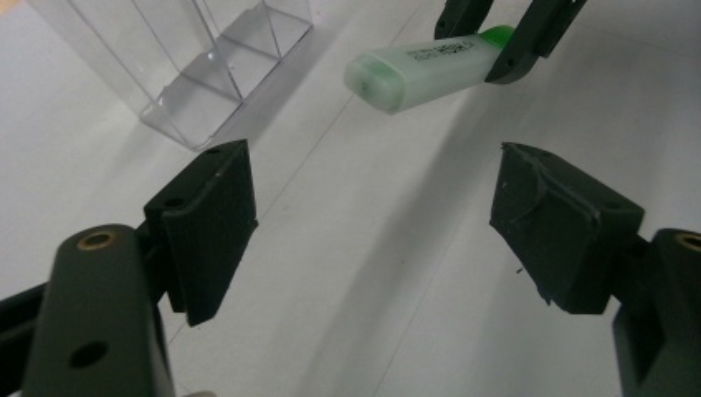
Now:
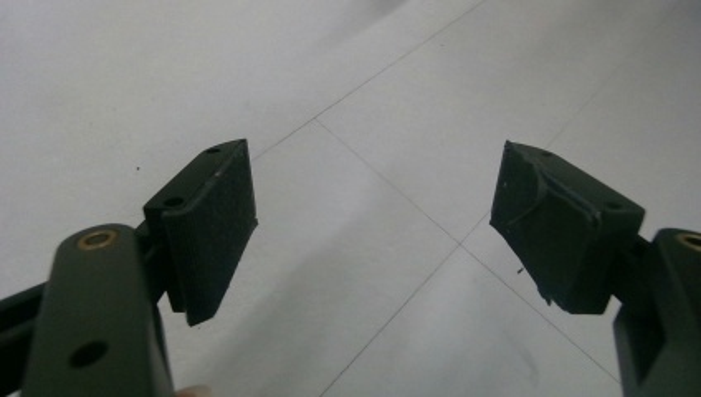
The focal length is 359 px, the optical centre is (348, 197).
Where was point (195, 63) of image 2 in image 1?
hidden
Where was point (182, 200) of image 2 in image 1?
on the gripper
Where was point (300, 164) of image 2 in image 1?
out of view
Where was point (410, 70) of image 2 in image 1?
[256, 259]
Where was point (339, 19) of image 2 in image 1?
hidden
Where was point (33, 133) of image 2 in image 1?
out of view
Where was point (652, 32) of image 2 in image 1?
[512, 116]
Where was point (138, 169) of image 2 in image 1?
out of view
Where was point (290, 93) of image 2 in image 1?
hidden
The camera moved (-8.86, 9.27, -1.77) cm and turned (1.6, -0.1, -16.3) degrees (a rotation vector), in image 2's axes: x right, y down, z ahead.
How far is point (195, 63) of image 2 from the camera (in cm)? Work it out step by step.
Same point in image 1: hidden, so can't triangulate
Depth ~ 19.1 cm
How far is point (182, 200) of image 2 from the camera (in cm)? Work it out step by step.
Same point in image 1: it moves with the camera, so can't triangulate
Depth ~ 7.2 cm
